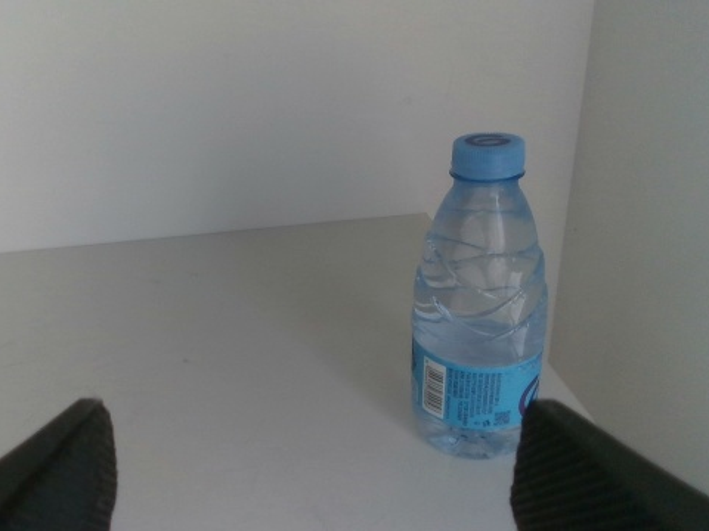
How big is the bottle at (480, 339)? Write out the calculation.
Physical size ≈ 16.4 cm
Edge pixels: (480, 133), (480, 457)
Size in the image = 457 - 133 = 324 px
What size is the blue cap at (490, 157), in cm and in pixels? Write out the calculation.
Physical size ≈ 3.1 cm
Edge pixels: (452, 157), (523, 157)
Size in the image = 523 - 452 = 71 px
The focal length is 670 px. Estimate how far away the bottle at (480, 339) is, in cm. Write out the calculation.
Distance from the camera = focal length × physical size / size in the image = 670 × 16.4 / 324 = 33.9 cm
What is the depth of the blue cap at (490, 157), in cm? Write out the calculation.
Distance from the camera = focal length × physical size / size in the image = 670 × 3.1 / 71 = 29.3 cm
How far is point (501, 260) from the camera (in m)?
0.310
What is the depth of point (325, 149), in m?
0.624
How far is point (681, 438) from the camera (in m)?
0.535
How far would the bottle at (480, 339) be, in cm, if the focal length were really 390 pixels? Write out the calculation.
Distance from the camera = focal length × physical size / size in the image = 390 × 16.4 / 324 = 19.7 cm
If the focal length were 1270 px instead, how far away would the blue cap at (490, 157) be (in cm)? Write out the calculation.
Distance from the camera = focal length × physical size / size in the image = 1270 × 3.1 / 71 = 55.5 cm
